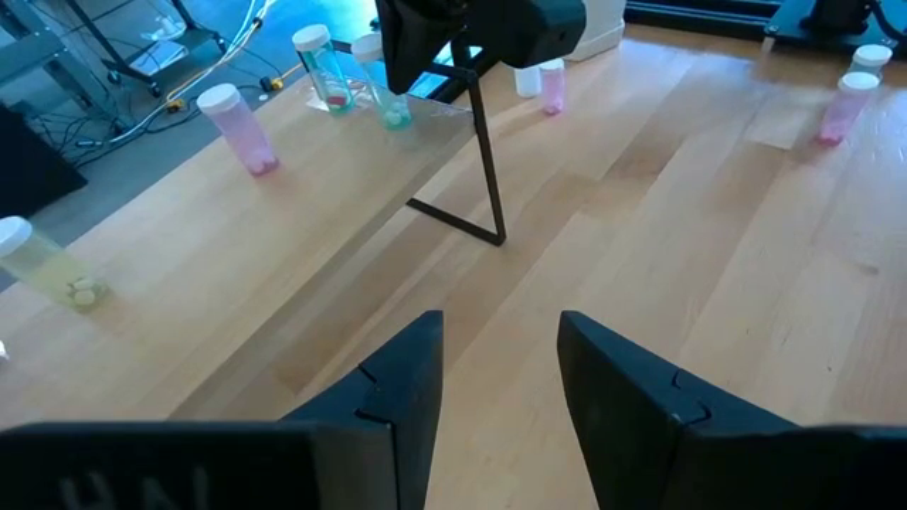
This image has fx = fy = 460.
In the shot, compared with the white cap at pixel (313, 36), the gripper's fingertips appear lower.
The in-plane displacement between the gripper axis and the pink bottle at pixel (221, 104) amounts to 167 millimetres to the left and 50 millimetres up.
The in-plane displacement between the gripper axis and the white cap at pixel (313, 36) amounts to 116 millimetres to the left and 96 millimetres up.
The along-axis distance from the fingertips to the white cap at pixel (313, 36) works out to 273 millimetres.
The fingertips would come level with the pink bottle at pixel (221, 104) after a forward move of 220 millimetres.
